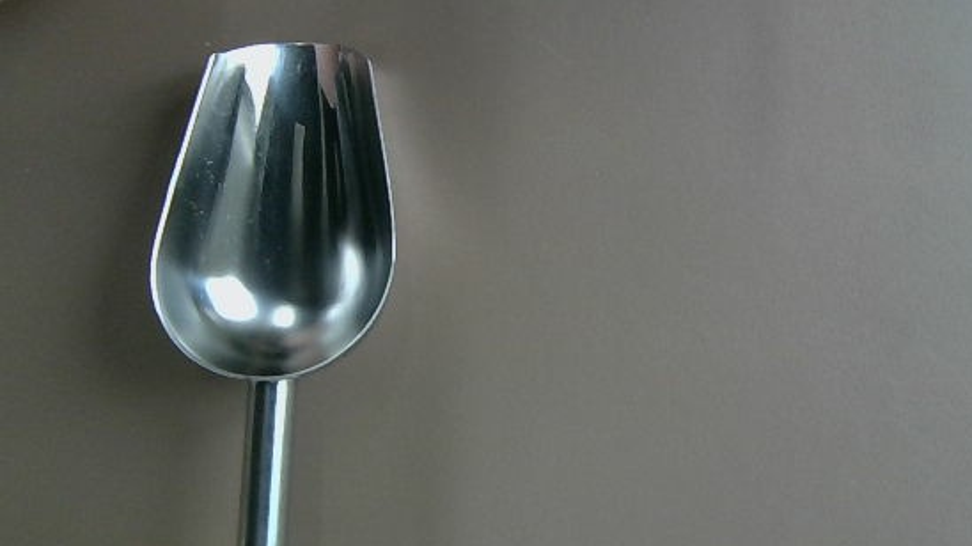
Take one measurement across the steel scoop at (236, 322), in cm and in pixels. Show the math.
Physical span ≈ 8.0 cm
Edges: (153, 300), (345, 352)
Apparent span = √((345 − 153)² + (352 − 300)²) = 199 px
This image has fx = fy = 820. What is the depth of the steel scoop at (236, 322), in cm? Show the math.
Distance from the camera = focal length × physical span / apparent span = 820 × 8.0 / 199 = 33.0 cm
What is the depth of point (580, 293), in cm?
37.3
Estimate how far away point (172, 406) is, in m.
0.371
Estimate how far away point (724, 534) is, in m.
0.372
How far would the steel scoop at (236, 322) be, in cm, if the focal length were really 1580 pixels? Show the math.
Distance from the camera = focal length × physical span / apparent span = 1580 × 8.0 / 199 = 63.5 cm
